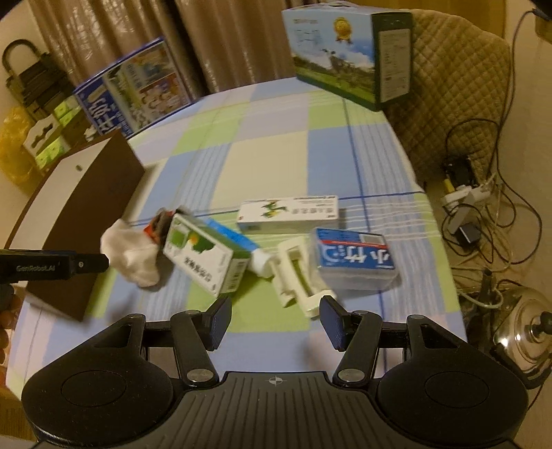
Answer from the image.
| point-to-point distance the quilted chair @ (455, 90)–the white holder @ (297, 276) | 27 inches |
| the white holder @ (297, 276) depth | 10 inches |
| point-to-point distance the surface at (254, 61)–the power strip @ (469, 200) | 54 inches |
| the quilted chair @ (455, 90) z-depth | 19 inches |
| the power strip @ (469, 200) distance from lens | 19 inches |
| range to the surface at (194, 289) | 12 inches |
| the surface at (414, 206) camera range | 12 inches |
